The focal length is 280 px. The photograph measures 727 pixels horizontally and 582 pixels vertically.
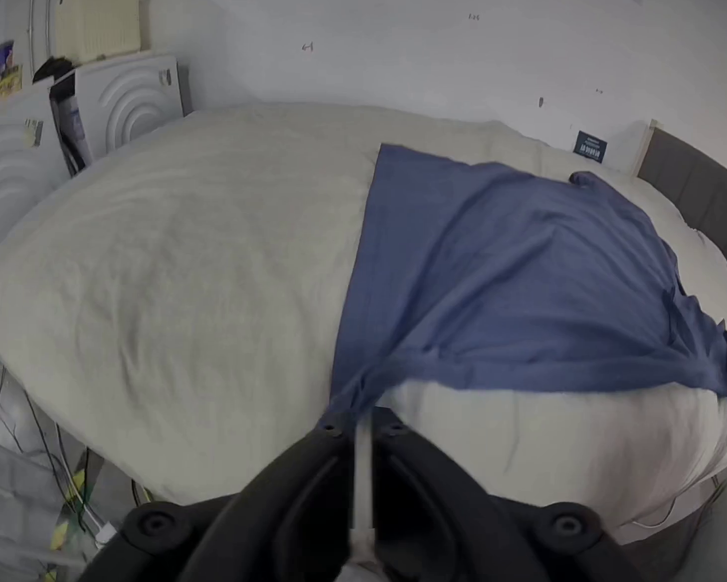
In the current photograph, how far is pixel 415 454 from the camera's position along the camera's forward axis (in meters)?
0.075

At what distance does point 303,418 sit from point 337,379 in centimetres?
3.4

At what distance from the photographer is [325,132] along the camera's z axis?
1.849ft

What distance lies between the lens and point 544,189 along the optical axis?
43.5 cm

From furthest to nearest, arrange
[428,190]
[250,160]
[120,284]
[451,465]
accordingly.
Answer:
[250,160] → [428,190] → [120,284] → [451,465]

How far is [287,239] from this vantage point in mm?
286

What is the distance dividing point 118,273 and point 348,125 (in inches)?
23.98

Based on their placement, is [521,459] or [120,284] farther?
[120,284]

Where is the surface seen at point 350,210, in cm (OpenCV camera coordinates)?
(-1.6, -9.7, 33.2)

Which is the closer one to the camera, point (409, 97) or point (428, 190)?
point (428, 190)

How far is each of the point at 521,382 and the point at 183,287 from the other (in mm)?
301

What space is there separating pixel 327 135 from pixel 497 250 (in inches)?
17.45

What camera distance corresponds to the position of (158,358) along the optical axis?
180 millimetres

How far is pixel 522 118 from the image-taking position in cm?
92.4

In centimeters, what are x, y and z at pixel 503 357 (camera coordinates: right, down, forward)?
(10.8, 5.2, 19.8)

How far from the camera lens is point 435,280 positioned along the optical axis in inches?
10.02

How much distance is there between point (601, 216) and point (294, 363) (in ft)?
1.917

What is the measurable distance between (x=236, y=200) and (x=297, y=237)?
128mm

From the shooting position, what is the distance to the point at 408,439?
84mm

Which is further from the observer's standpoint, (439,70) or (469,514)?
(439,70)

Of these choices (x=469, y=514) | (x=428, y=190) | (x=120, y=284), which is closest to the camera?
(x=469, y=514)

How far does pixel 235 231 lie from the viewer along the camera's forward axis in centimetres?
29.2

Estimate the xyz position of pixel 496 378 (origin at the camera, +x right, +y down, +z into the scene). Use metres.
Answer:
(0.098, 0.065, 0.189)
